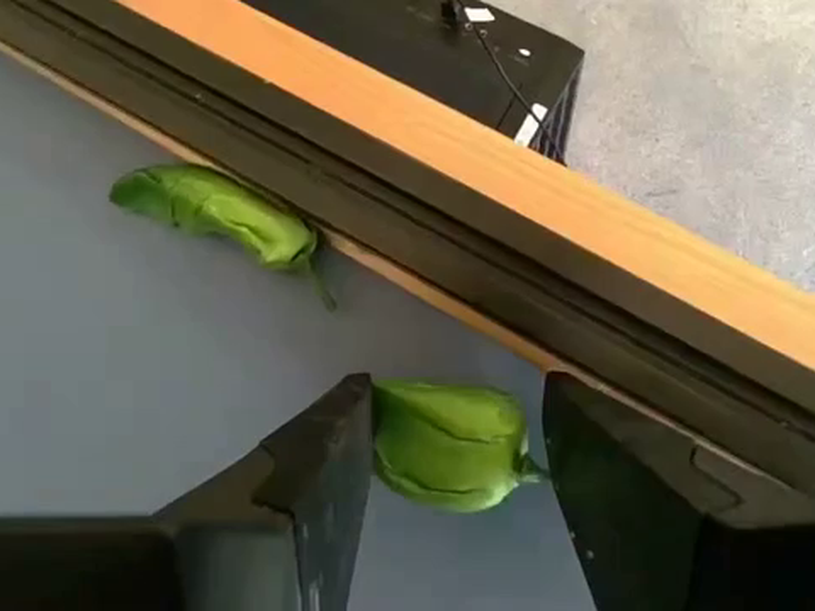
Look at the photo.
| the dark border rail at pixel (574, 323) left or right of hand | Right. |
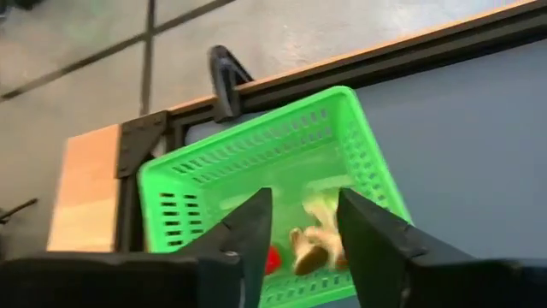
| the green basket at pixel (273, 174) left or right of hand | Left. |
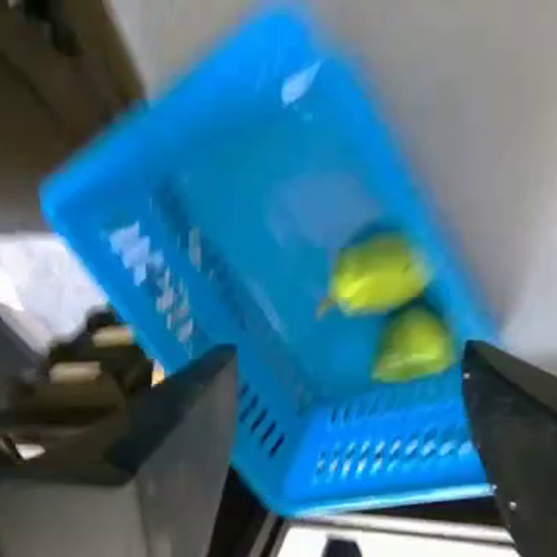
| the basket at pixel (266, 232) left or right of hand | Left. |
